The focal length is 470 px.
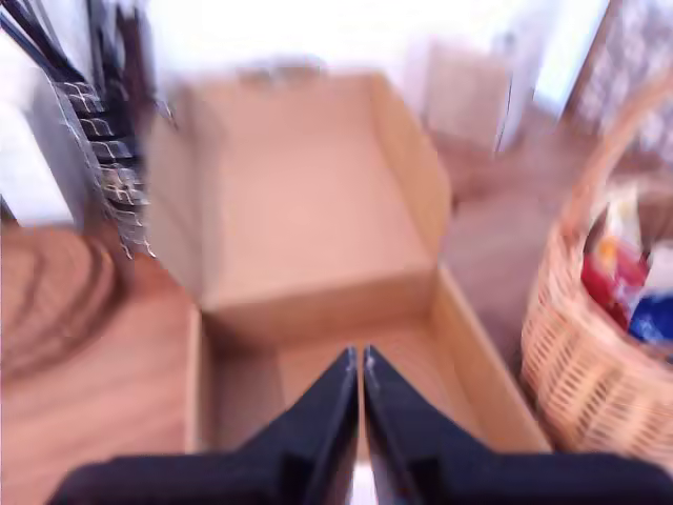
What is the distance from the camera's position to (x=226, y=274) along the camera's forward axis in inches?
14.45

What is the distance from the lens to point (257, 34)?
1.854 feet

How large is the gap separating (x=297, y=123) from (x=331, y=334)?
222mm

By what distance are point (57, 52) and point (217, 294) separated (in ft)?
0.888

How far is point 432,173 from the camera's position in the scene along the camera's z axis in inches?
14.83

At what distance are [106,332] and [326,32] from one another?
434 mm

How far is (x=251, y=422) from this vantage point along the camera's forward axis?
346 millimetres

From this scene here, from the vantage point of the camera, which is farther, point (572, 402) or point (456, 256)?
point (456, 256)

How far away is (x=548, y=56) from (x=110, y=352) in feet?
2.452

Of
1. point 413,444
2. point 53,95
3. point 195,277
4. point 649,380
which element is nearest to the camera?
point 413,444

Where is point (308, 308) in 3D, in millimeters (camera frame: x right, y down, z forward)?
(-28, 40, 374)

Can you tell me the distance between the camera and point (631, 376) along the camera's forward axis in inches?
9.79

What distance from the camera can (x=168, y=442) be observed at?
34.0 centimetres

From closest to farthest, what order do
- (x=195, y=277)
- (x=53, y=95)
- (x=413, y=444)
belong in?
(x=413, y=444)
(x=195, y=277)
(x=53, y=95)

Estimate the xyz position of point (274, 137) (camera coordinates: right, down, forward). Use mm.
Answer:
(-70, -122, 481)

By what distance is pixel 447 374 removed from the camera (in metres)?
0.377

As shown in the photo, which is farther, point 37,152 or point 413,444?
point 37,152

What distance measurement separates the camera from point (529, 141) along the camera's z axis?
684 mm

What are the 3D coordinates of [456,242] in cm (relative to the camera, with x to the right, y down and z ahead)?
(12.0, -1.7, 50.5)

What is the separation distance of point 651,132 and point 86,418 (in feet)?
2.345

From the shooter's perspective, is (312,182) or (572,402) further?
(312,182)

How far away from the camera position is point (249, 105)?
1.579 ft

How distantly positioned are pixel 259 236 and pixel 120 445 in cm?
18.3
